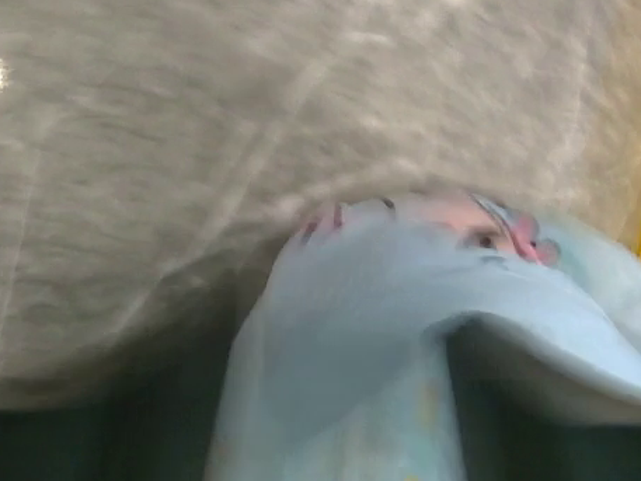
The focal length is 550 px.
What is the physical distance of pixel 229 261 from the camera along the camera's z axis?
25.8 centimetres

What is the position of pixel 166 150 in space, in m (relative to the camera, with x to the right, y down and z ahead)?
(-0.065, -0.038, 0.235)

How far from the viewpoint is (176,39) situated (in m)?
0.23

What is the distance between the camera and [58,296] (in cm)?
22.1

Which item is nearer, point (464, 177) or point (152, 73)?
point (152, 73)

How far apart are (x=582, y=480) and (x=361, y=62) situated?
25.3 cm

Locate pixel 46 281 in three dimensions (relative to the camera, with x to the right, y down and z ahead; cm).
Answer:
(-10.5, 1.5, 21.8)

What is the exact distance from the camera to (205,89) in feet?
0.79

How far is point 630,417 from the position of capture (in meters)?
0.06

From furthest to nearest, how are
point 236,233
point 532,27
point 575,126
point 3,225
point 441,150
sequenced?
point 575,126
point 532,27
point 441,150
point 236,233
point 3,225

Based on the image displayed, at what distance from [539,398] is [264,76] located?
21.2cm

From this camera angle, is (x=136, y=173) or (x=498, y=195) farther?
(x=498, y=195)

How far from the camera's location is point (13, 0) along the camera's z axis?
19.8 cm

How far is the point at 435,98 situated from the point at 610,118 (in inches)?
7.84

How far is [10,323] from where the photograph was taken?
0.701 feet

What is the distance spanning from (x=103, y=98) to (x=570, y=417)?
208mm

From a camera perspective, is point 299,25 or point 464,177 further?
point 464,177

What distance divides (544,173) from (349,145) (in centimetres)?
17.4

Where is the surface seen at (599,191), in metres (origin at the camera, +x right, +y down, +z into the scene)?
(0.225, -0.040, 0.425)

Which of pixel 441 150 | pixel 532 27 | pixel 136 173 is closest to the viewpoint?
pixel 136 173

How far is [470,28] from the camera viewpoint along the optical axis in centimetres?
32.3

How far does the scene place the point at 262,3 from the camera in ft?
0.82

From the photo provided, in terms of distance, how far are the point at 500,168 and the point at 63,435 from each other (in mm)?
328
